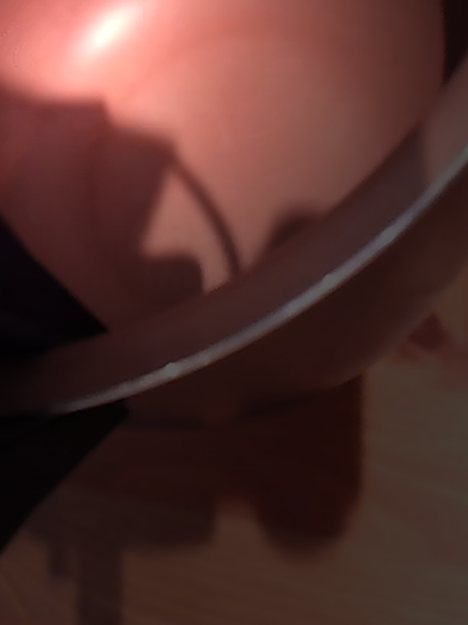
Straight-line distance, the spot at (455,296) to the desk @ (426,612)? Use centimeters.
roughly 9.4 centimeters
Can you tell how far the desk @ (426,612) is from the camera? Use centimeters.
21.5 centimeters from the camera.
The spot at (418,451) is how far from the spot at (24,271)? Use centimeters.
~15.8 centimeters
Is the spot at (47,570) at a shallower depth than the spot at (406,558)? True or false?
false
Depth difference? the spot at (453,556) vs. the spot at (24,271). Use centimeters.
My estimate is 11.8 centimeters.
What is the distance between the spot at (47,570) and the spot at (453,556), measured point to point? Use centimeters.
13.4 centimeters
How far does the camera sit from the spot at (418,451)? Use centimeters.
It's roughly 22.4 centimeters from the lens.
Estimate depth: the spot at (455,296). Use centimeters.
22.8 centimeters, roughly.
